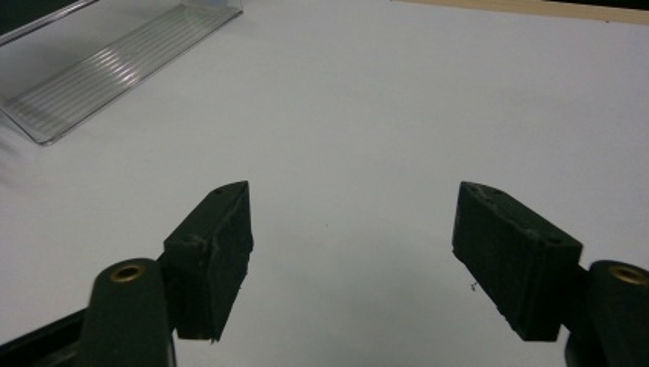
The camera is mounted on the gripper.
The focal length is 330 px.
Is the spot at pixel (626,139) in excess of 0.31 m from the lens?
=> no
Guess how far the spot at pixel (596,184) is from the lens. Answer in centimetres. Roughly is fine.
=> Close to 19 cm.
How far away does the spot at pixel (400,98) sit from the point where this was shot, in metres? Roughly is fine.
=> The spot at pixel (400,98) sits about 0.25 m away.
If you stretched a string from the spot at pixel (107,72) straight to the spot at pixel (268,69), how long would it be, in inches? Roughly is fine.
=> About 6 in.
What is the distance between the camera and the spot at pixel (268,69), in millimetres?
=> That's 299 mm.
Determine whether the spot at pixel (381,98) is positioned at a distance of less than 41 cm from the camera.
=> yes
